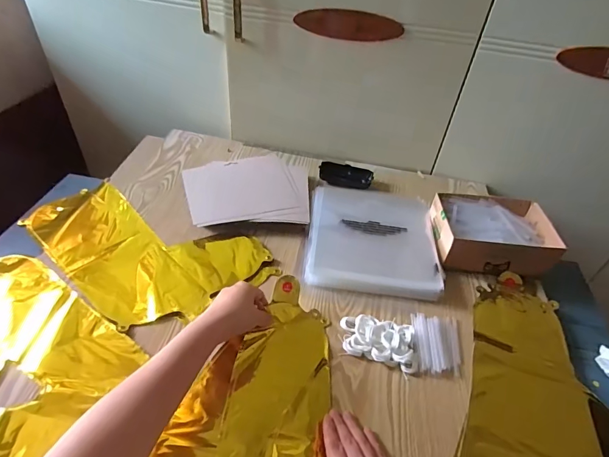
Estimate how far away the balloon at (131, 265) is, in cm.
63.0
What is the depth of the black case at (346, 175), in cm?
79.2
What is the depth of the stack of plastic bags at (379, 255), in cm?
66.3
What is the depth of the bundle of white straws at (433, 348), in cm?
52.9
